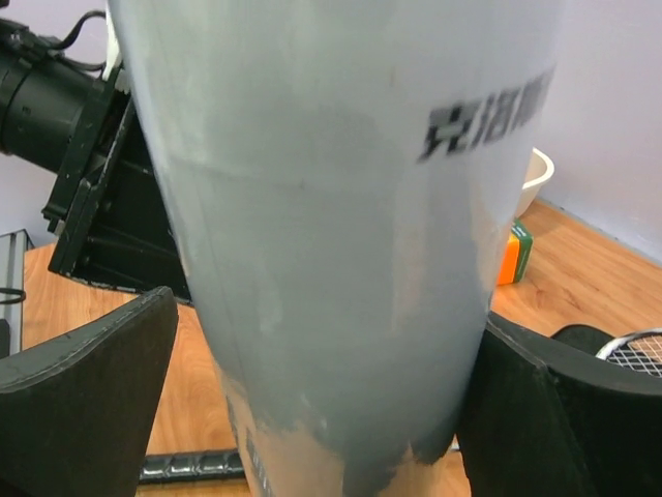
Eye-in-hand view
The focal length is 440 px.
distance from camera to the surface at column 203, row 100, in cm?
The depth is 5.5cm.
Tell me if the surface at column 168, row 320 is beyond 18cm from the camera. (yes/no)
no
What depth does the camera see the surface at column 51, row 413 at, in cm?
Close to 7.6cm.
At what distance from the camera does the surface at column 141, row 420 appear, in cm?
It's about 11.7cm away.
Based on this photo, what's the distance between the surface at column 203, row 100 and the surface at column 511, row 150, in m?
That's roughly 0.043m.
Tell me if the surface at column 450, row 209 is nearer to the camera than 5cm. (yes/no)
no
